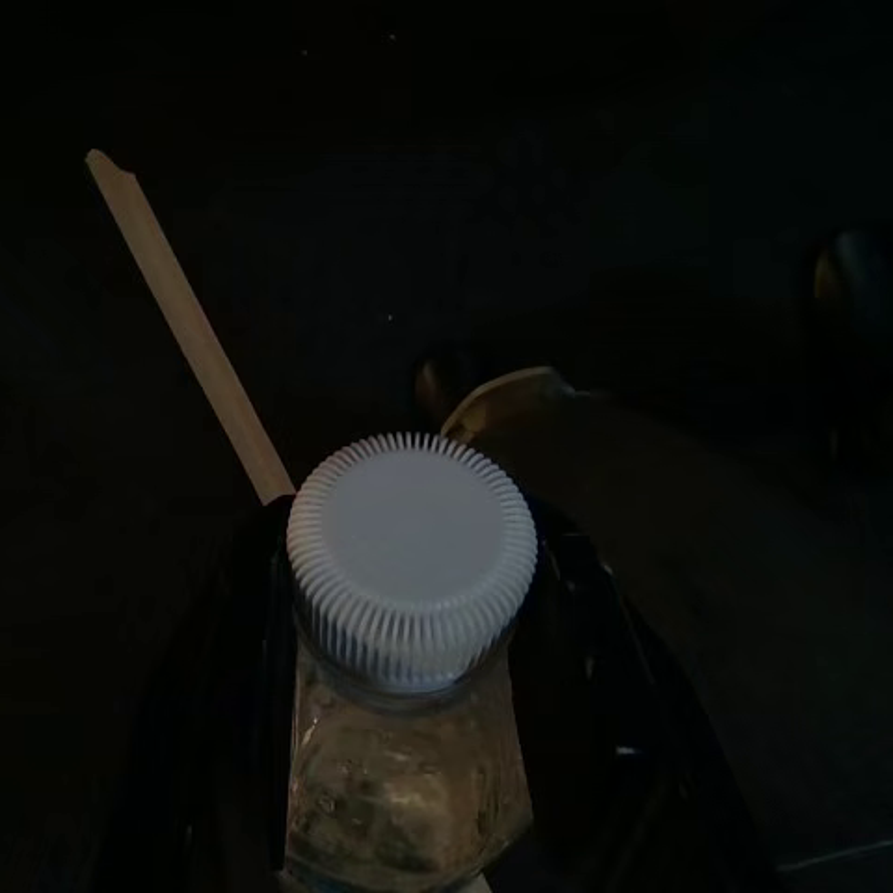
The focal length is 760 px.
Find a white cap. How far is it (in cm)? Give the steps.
Pixel: (412, 540)
Edges: (335, 661), (475, 450)
Size in the image = √((475 - 335)² + (661 - 450)²) = 253 px
True size ≈ 3.0 cm
Distance = focal length · true size / size in the image = 760 · 3.0 / 253 = 9.0 cm
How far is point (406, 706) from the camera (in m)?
0.086
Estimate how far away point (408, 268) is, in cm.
57.1
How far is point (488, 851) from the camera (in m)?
0.105
